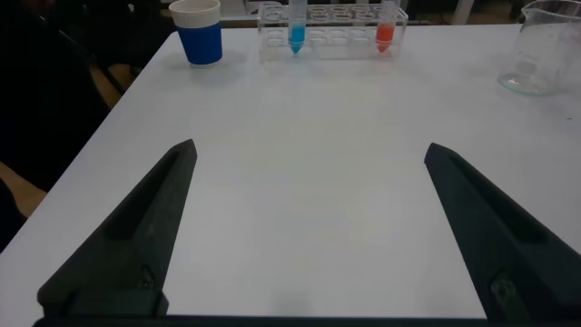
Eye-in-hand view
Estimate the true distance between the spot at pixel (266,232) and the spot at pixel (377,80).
31.4 centimeters

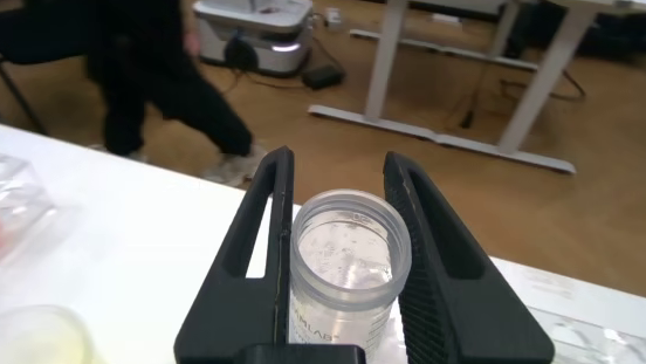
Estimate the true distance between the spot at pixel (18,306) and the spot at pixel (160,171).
20.0 centimeters

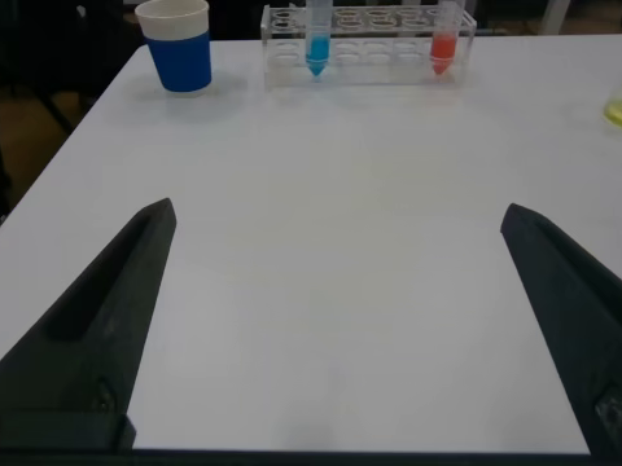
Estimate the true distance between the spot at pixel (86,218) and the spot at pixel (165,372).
16.4 centimeters

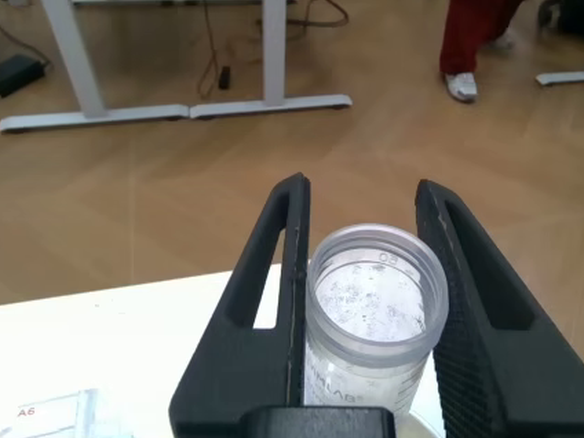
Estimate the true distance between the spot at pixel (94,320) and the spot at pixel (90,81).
134.2 centimeters

